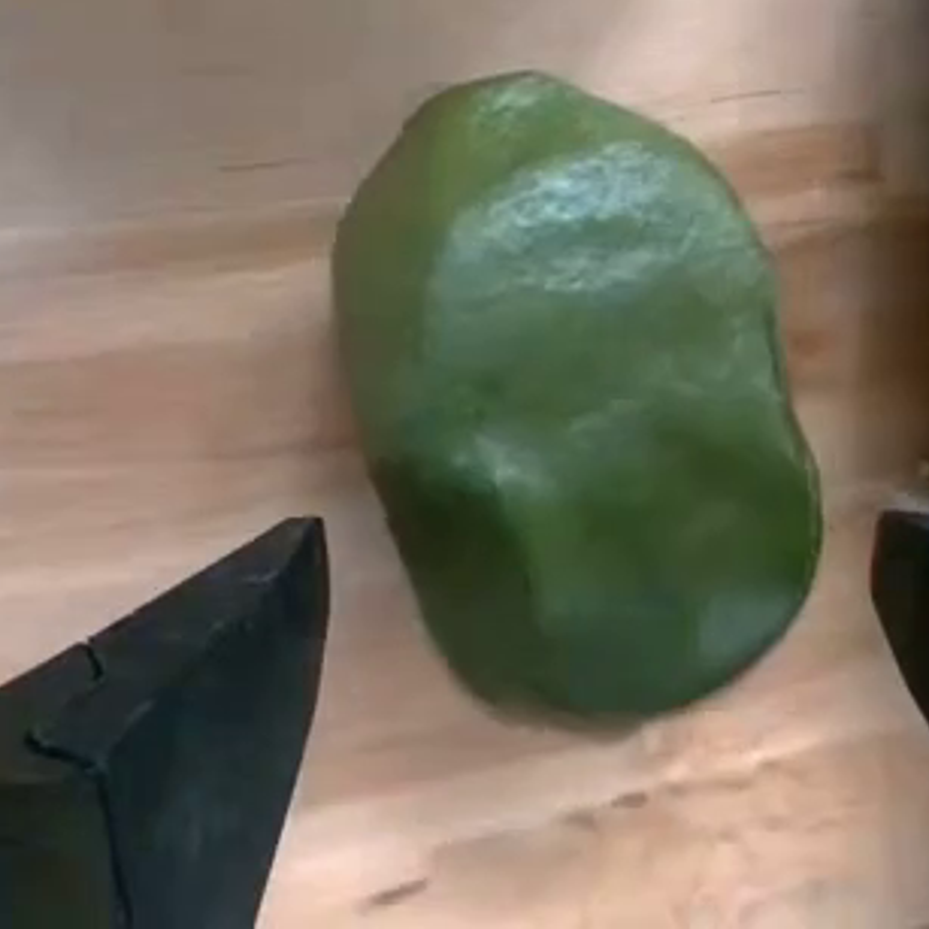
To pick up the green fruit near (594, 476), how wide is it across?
0.044 m, roughly.
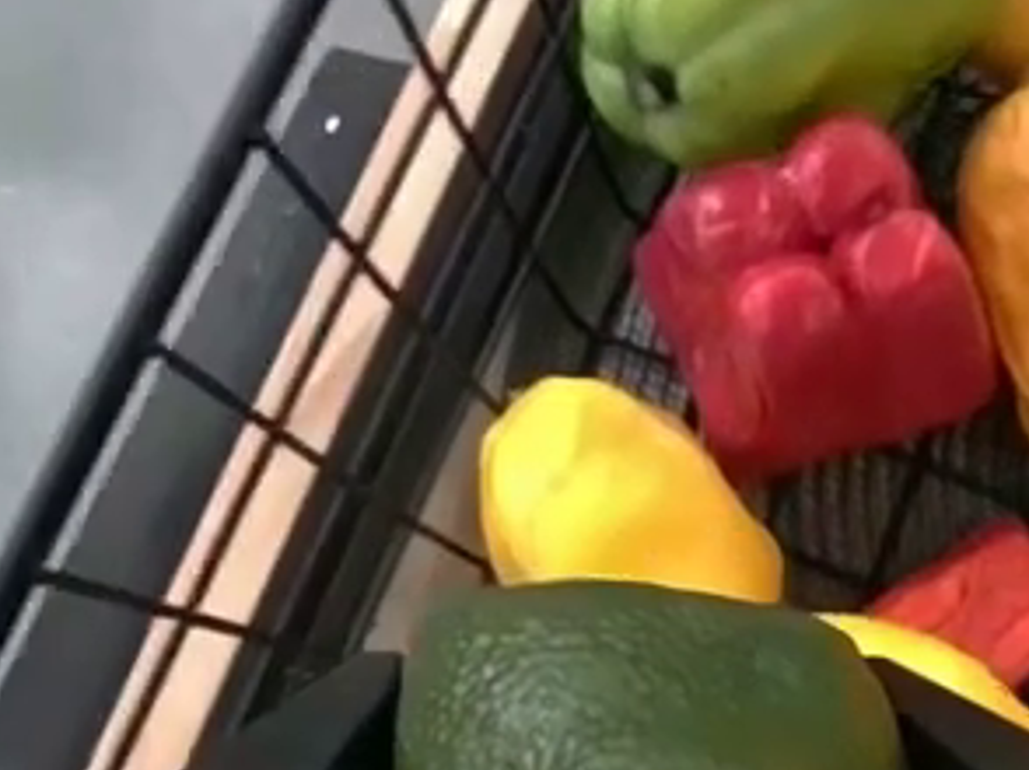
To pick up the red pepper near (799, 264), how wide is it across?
0.053 m, roughly.
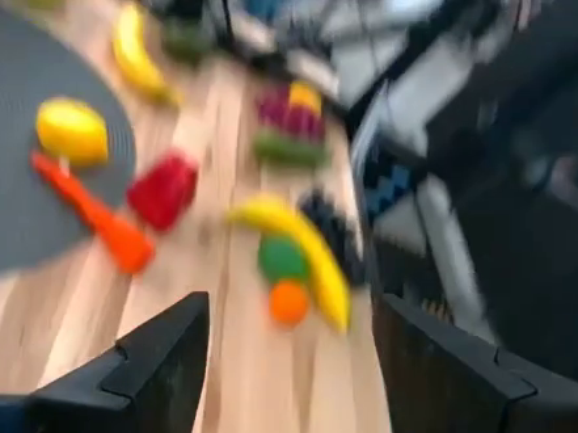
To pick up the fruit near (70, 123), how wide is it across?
0.063 m, roughly.
